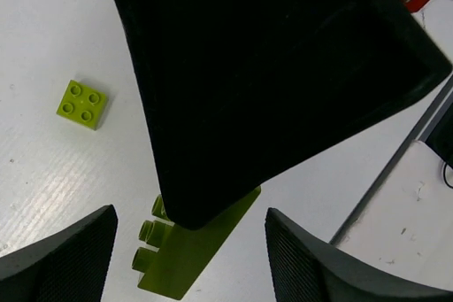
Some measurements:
the small lime brick observed depth:
11.3 inches
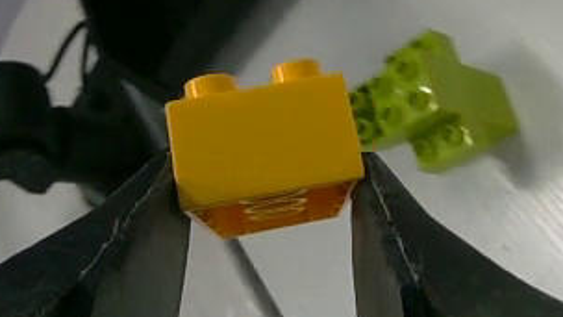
the orange-yellow brick observed depth:
4.8 inches
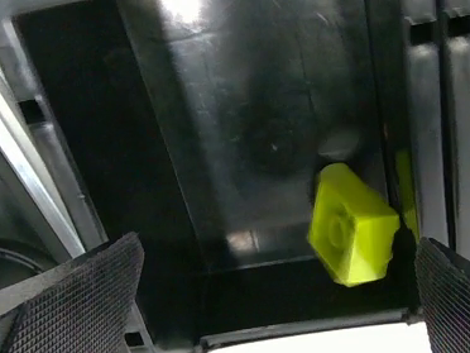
the lime brick observed depth:
8.2 inches
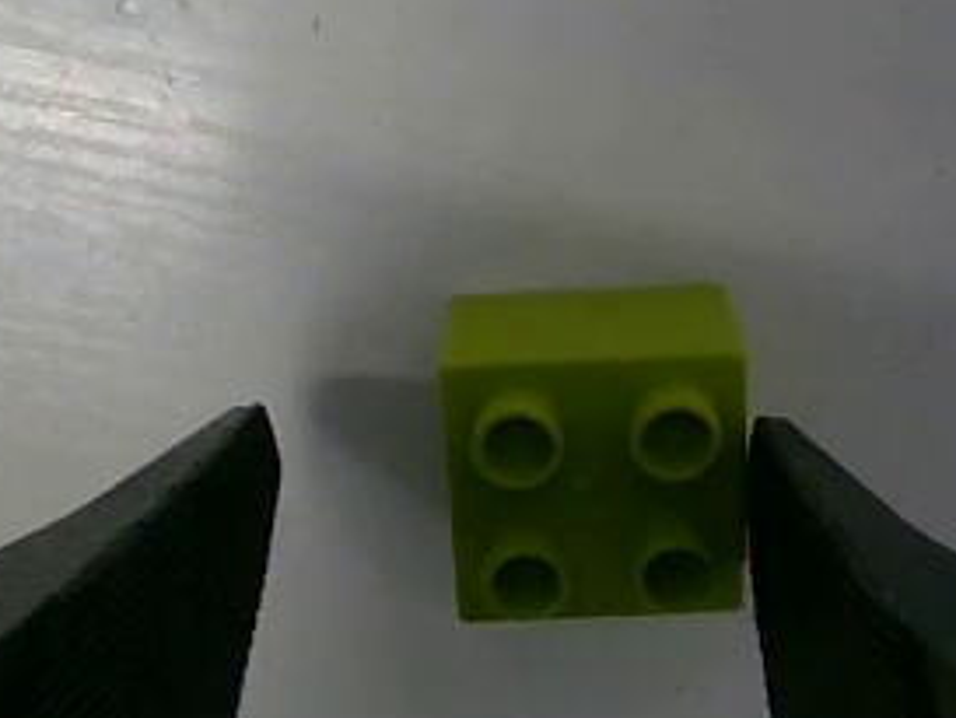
the lime-green lego observed depth:
5.5 inches
